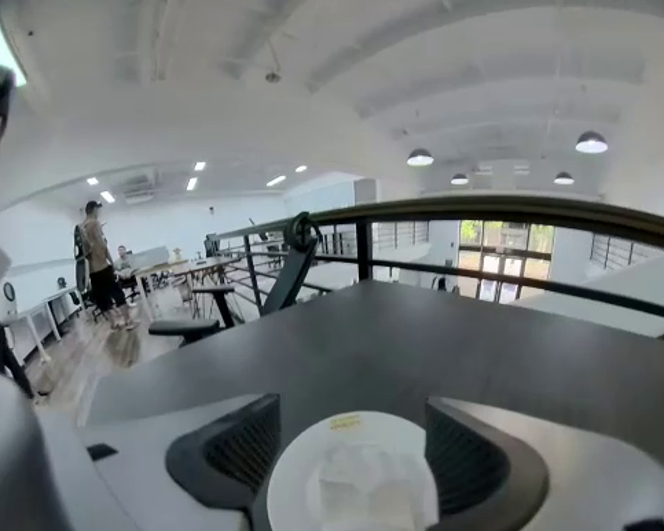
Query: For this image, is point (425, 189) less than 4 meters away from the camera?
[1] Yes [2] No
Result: [2]
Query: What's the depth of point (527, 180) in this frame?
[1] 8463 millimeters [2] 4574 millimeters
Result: [2]
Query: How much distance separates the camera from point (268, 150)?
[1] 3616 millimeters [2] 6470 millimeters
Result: [1]
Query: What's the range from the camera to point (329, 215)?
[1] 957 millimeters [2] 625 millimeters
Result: [1]
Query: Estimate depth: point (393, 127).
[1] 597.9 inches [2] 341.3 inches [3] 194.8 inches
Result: [3]
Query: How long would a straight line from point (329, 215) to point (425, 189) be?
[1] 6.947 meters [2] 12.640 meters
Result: [1]
